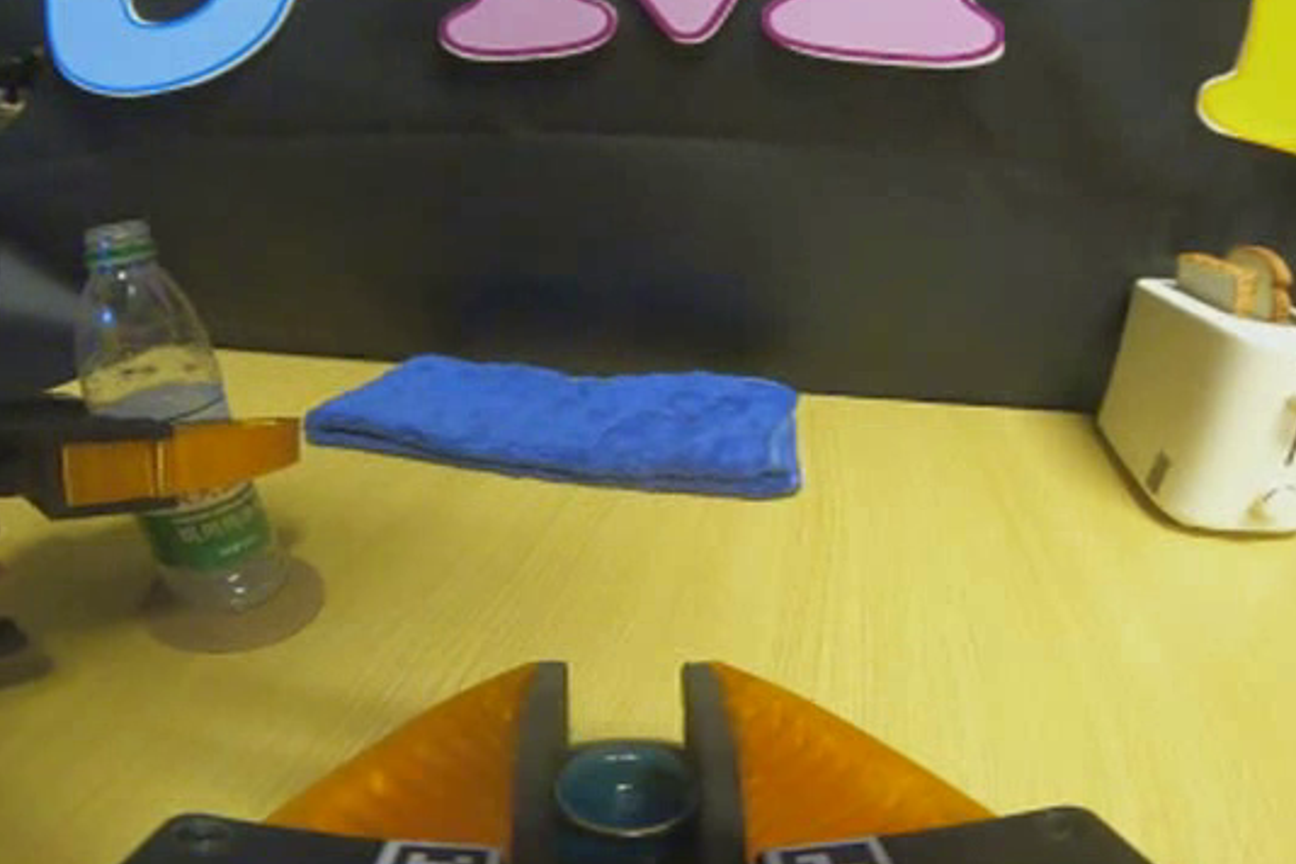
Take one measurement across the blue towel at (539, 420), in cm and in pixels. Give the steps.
True span ≈ 34.8 cm
Edges: (320, 403), (792, 440)
Apparent span = √((792 - 320)² + (440 - 403)²) = 473 px
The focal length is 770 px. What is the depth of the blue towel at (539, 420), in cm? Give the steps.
Depth = focal length × true span / apparent span = 770 × 34.8 / 473 = 56.7 cm
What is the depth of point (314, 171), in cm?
59.3
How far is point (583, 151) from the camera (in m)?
0.544
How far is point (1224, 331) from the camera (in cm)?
35.9
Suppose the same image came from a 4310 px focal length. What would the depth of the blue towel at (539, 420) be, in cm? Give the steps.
Depth = focal length × true span / apparent span = 4310 × 34.8 / 473 = 317.1 cm
